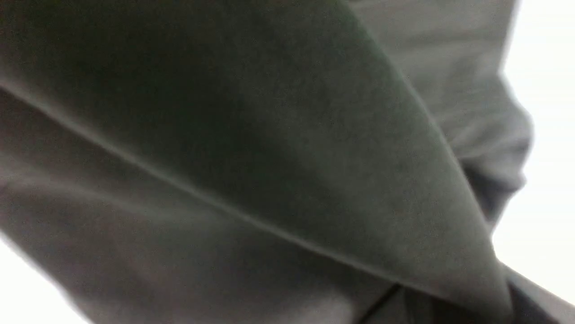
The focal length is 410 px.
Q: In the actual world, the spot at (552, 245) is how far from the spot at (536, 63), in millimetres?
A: ~125 millimetres
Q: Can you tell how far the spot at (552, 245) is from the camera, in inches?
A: ~10.4 inches
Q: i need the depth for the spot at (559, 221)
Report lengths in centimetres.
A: ~25.9 centimetres
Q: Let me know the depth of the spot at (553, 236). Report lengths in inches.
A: ~10.3 inches
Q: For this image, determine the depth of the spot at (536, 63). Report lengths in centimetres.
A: ~20.8 centimetres
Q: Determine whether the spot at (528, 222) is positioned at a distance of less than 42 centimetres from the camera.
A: yep
